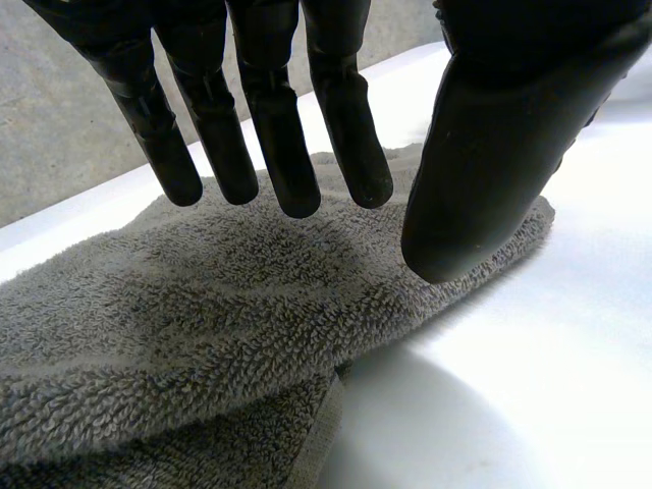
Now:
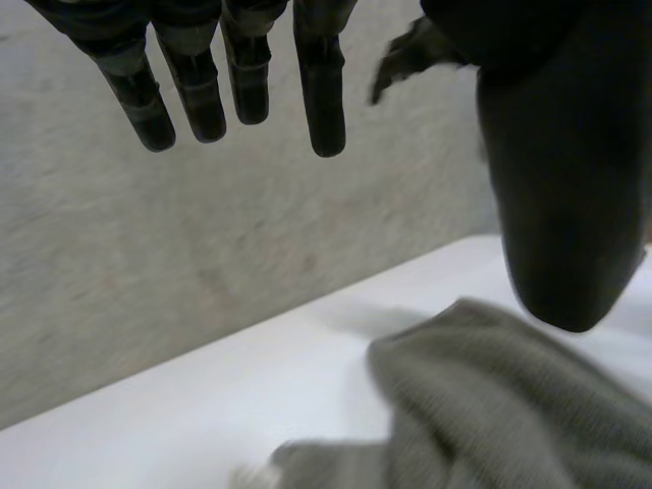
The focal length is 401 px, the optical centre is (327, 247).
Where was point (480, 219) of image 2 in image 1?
[428, 28]
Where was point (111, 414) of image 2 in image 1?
[79, 210]
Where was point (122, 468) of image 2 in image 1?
[99, 231]
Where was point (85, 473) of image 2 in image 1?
[64, 241]
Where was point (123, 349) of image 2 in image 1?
[77, 161]
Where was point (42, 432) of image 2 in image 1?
[14, 232]
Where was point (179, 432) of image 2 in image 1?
[147, 205]
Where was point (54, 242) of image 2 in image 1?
out of view
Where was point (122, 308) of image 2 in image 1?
[65, 117]
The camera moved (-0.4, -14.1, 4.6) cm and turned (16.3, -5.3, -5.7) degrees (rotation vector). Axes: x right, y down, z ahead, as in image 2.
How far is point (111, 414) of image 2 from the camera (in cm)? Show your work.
In image 1: (79, 210)
Lens distortion: small
Corrected for the turn = (79, 210) rotated by (-16.3, 5.3, 5.7) degrees = (125, 302)
Disparity in y = 302 - 414 = -112 px
Pixels from centre = 302 - 247 = 55 px
Depth = (focal length * move down - pixels from centre * move ahead) / disparity = (401 * (-14.1) - 55 * 4.6) / (-112) = (-5654.1 - 253) / (-112) = -5907.1 / (-112) = 52.7 cm
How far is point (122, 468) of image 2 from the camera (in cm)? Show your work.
In image 1: (99, 231)
Lens distortion: small
Corrected for the turn = (99, 231) rotated by (-16.3, 5.3, 5.7) degrees = (139, 324)
Disparity in y = 324 - 468 = -144 px
Pixels from centre = 324 - 247 = 77 px
Depth = (focal length * move down - pixels from centre * move ahead) / disparity = (401 * (-14.1) - 77 * 4.6) / (-144) = (-5654.1 - 354.2) / (-144) = -6008.3 / (-144) = 41.7 cm
